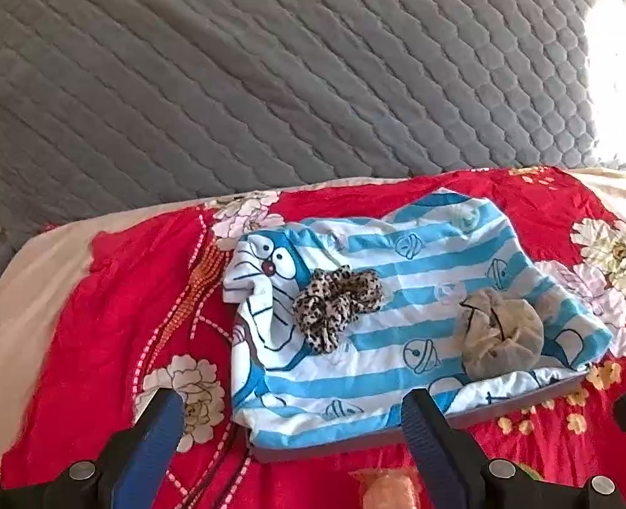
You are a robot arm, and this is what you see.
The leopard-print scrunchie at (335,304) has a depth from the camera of 344 millimetres.
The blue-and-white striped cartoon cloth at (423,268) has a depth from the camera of 418 millimetres.
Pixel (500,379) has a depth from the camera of 265 millimetres.
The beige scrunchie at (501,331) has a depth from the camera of 296 millimetres.
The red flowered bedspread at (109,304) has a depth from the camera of 391 millimetres.
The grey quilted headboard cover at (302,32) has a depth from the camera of 509 millimetres.
